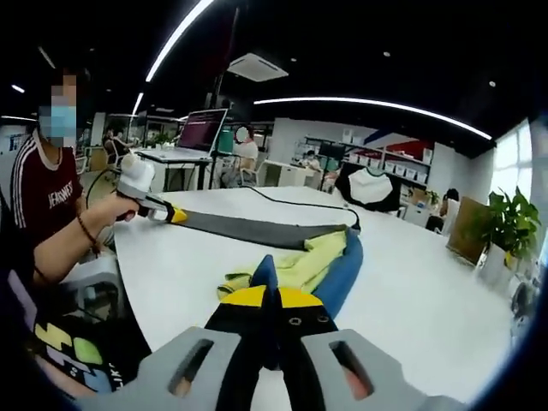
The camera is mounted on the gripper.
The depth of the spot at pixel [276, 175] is 4216 mm.
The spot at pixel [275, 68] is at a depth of 2500 mm.
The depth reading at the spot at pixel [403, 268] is 335 mm.
